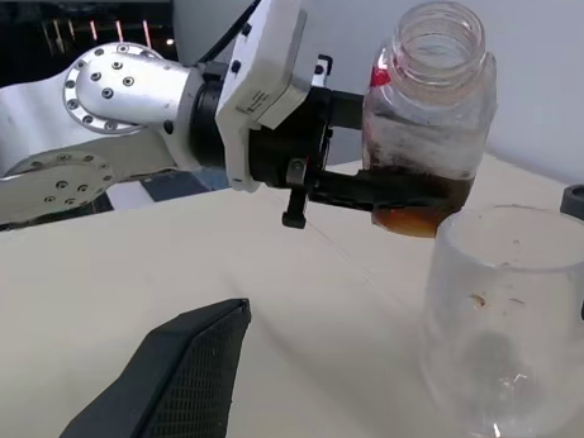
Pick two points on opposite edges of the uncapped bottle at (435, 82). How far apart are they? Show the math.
Actual size: about 11.9 cm
Edge pixels: (397, 231), (456, 3)
Apparent size = sqrt((456 - 397)^2 + (231 - 3)^2) = 236 px
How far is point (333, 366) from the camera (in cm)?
37.3
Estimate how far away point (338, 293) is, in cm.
46.5
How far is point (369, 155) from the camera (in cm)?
26.4
